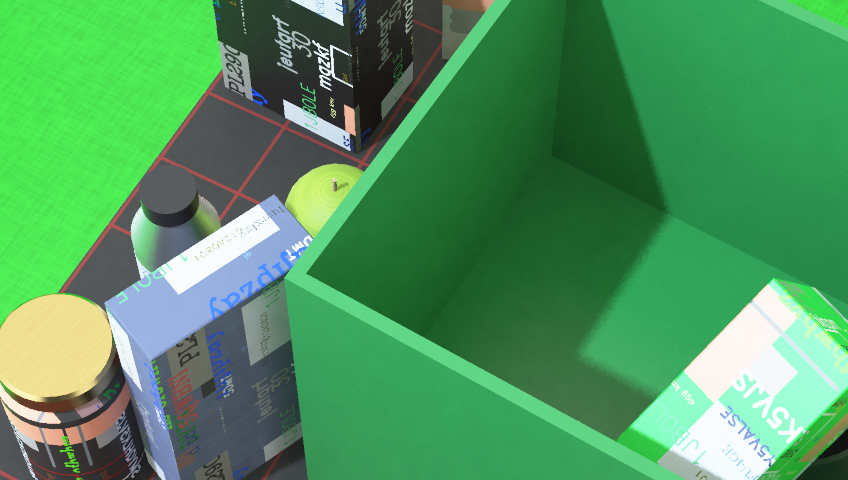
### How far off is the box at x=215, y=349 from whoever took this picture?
37.6 in

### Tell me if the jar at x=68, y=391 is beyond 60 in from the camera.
nope

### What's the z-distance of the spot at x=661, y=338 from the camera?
44.3 in

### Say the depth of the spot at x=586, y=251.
45.5 in

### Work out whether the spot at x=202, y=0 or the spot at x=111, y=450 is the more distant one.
the spot at x=202, y=0

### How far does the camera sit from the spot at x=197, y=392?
38.4 in

